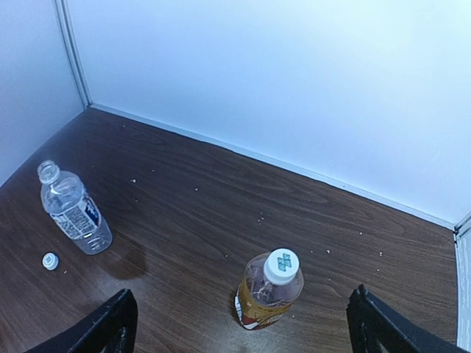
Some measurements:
What is the current distance between the fingertips and the bottle at x=68, y=202? Answer in a sentence.
It measures 30.2 centimetres.
Along the approach vector, what's the offset from the TCP to the white cap at x=282, y=264? Tell me briefly.
Estimated 9.9 centimetres.
Which way must you shift to be aligned with the white cap at x=282, y=264: left or right? Answer in a sentence.
Pretty sure it's right.
